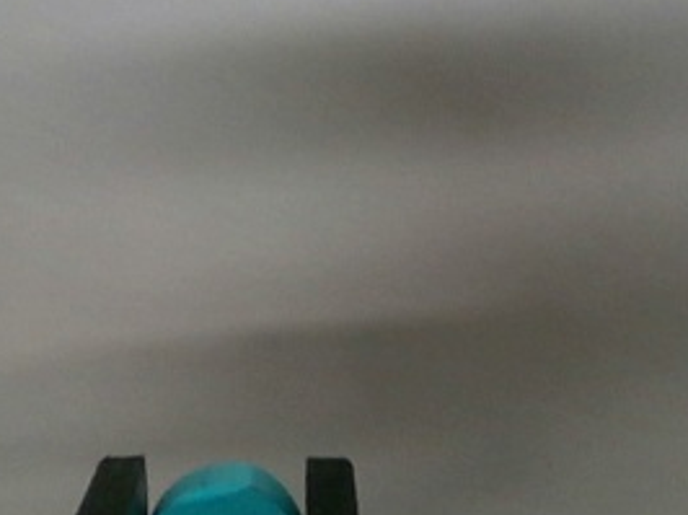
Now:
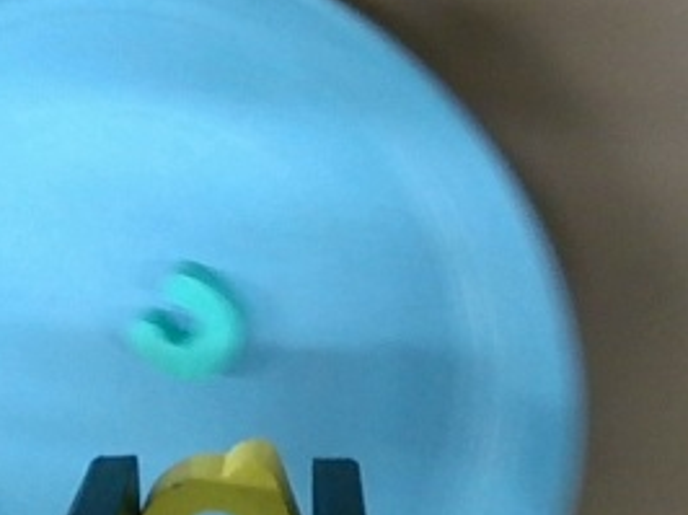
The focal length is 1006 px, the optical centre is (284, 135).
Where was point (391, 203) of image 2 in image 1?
out of view
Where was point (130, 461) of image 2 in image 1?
on the gripper
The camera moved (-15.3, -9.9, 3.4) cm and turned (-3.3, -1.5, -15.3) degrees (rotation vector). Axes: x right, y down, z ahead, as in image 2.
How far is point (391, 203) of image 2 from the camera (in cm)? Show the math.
Same point in image 1: out of view, so can't triangulate
Depth by eye: about 20.1 cm
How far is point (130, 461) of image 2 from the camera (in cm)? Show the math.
Same point in image 1: it moves with the camera, so can't triangulate
Depth by eye: about 15.8 cm
